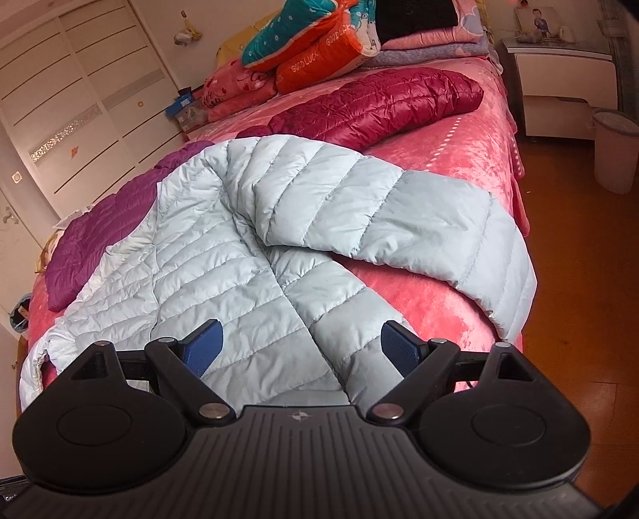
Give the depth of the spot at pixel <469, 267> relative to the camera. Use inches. 9 inches
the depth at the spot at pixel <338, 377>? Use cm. 19 centimeters
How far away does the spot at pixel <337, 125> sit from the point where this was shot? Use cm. 40 centimeters
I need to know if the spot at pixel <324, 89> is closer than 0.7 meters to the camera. no
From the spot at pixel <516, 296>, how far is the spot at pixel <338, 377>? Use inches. 8 inches
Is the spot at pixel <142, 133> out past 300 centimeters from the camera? no
